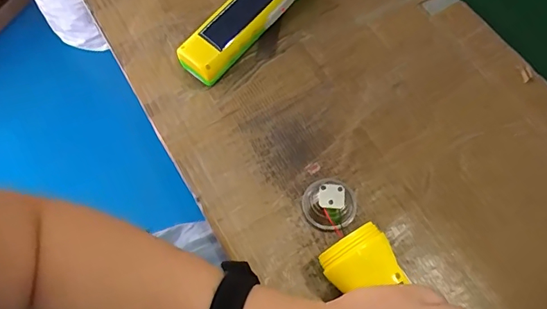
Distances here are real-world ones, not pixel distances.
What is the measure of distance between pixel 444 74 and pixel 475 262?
6.88 inches

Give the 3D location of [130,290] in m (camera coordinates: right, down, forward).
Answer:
(-0.096, 0.091, 0.315)

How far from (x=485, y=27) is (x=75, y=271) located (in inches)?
17.10

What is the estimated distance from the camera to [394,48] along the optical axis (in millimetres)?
441

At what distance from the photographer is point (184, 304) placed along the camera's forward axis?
323 mm

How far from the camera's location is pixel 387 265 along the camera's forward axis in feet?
1.047

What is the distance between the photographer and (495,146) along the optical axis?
1.320 feet

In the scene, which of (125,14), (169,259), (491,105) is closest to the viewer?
(169,259)

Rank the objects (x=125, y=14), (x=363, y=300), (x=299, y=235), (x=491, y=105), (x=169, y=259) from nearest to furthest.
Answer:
(x=363, y=300), (x=169, y=259), (x=299, y=235), (x=491, y=105), (x=125, y=14)

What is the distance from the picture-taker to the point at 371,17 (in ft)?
1.509

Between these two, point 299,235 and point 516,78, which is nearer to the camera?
point 299,235

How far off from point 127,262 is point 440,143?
276 millimetres

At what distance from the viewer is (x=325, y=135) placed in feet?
1.338

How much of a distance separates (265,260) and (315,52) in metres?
0.206

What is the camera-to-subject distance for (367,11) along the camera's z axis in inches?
18.21

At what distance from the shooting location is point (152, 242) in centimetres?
33.1

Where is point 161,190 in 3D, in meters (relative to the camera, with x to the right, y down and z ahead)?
(-0.375, 0.120, 1.545)

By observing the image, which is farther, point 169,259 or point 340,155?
point 340,155

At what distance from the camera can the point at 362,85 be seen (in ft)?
1.392

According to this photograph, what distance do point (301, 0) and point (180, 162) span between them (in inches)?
8.20

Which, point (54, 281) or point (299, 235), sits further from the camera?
point (299, 235)

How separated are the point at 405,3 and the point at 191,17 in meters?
0.224

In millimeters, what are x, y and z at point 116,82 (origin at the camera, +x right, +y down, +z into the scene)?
(-469, -217, 1360)
